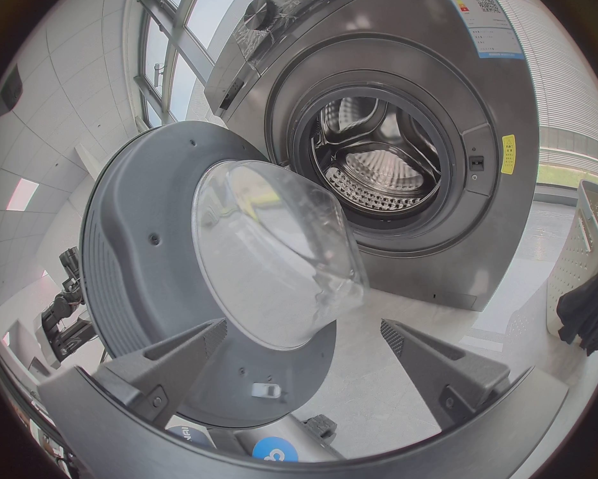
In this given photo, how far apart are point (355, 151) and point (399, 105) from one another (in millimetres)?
415

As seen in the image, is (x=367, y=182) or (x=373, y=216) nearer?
(x=373, y=216)

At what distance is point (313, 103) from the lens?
0.722ft

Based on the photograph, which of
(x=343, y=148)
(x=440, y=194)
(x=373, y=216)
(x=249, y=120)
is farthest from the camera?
(x=343, y=148)

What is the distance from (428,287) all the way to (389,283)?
0.12 m

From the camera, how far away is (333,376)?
0.43 m

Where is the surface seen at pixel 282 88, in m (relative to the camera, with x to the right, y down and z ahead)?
(-0.028, -0.255, 0.218)

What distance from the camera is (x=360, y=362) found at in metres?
0.42

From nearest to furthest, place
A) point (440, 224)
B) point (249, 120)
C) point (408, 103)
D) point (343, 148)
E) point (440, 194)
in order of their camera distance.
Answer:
point (408, 103)
point (440, 194)
point (440, 224)
point (249, 120)
point (343, 148)

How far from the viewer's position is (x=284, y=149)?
0.32m

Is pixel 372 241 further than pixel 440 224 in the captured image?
Yes

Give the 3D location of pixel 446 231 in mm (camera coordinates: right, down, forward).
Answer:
(279, -15, 249)

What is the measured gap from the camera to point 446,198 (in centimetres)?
20.5

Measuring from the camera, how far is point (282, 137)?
300 millimetres

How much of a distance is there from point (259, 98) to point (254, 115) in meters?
0.05

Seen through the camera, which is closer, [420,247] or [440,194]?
[440,194]

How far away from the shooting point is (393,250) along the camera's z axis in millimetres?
360

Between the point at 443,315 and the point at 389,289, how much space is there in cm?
19.3

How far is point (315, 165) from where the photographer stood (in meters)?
0.39

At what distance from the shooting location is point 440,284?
0.33 m

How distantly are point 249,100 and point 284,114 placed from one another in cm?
8.9

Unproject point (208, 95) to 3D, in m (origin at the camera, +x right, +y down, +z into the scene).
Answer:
(-0.231, -0.365, 0.303)

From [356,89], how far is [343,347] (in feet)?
2.14
